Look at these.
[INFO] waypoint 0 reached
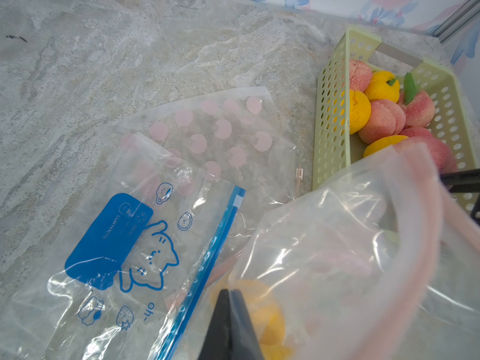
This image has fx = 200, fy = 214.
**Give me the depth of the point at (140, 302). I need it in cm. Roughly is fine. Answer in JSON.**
{"estimate_cm": 21}

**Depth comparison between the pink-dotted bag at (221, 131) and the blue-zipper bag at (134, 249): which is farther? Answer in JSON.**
{"estimate": "pink-dotted bag"}

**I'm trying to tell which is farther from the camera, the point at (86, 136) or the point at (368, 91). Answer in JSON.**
{"estimate": "point at (368, 91)"}

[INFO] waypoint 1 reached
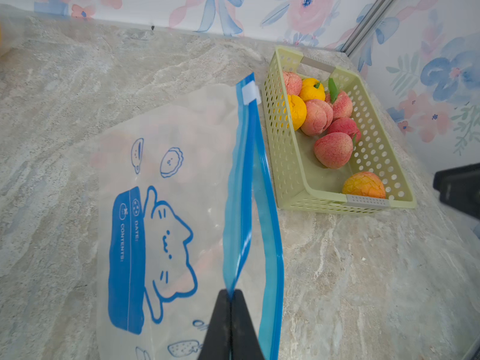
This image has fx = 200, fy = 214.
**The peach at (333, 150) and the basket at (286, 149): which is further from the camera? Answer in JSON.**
{"estimate": "peach"}

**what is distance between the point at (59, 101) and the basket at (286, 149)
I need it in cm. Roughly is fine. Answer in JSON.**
{"estimate_cm": 33}

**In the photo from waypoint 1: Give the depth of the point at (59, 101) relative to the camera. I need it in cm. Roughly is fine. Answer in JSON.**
{"estimate_cm": 27}

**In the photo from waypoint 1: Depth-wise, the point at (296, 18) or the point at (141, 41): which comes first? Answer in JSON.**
{"estimate": "point at (141, 41)"}

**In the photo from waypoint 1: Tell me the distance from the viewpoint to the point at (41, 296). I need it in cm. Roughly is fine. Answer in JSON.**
{"estimate_cm": 19}

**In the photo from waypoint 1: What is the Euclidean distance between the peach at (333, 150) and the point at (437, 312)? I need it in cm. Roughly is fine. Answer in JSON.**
{"estimate_cm": 31}

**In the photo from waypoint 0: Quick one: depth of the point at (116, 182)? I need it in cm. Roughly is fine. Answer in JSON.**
{"estimate_cm": 23}

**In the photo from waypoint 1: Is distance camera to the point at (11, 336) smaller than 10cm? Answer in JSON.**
{"estimate": false}

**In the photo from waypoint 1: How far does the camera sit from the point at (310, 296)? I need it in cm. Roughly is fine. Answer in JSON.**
{"estimate_cm": 28}

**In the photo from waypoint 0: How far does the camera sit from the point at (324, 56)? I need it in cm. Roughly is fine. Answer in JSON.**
{"estimate_cm": 41}

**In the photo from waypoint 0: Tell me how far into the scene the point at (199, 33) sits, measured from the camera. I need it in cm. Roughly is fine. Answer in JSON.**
{"estimate_cm": 34}

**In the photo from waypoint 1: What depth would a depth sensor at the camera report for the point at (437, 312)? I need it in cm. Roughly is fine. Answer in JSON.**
{"estimate_cm": 35}

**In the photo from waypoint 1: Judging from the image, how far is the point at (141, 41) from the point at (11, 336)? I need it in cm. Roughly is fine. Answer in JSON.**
{"estimate_cm": 43}

